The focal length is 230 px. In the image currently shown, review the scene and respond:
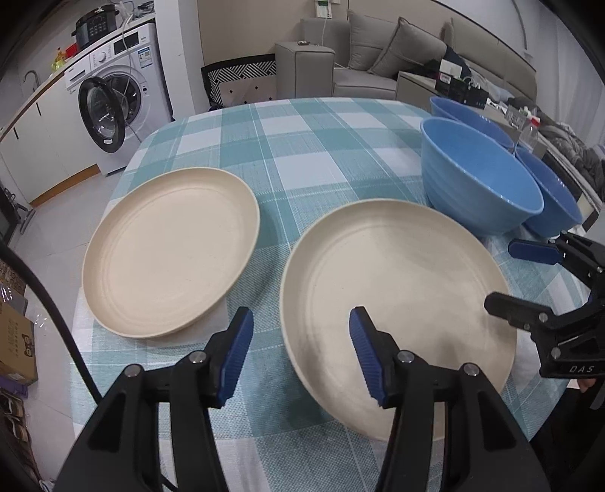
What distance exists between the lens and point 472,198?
15.6 cm

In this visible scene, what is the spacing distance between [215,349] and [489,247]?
0.29 metres

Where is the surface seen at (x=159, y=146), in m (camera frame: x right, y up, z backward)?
(-0.264, 0.195, -0.340)

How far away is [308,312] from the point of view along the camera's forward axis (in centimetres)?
16.2

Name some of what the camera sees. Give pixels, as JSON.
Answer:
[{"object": "grey sofa", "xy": [378, 52]}, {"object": "white washing machine", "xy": [113, 87]}]

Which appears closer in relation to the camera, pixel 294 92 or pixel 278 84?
pixel 294 92

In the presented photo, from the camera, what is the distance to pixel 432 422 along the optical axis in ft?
0.14

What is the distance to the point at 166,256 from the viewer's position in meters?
0.20

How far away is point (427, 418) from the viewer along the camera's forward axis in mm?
45

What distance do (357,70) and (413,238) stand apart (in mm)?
1487

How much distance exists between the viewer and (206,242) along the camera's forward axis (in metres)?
0.21

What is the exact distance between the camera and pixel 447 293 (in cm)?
17.1

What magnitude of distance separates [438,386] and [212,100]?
6.266 feet

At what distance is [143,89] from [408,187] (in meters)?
1.33

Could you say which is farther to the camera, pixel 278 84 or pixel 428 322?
pixel 278 84

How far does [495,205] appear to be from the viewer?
140 millimetres

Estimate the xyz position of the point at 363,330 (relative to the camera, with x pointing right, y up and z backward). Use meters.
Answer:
(0.028, -0.036, -0.098)

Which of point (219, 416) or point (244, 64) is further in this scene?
point (244, 64)
